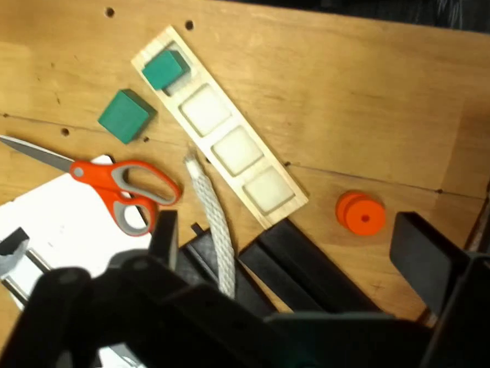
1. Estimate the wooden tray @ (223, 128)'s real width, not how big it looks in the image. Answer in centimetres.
5.5 centimetres.
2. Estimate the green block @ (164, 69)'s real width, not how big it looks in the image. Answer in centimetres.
3.9 centimetres.
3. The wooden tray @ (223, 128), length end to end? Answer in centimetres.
21.7 centimetres.
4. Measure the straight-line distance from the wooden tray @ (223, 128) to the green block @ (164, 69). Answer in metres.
0.079 metres.
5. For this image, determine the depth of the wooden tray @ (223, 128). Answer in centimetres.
39.7 centimetres.
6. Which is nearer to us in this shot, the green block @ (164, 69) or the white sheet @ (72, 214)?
The green block.
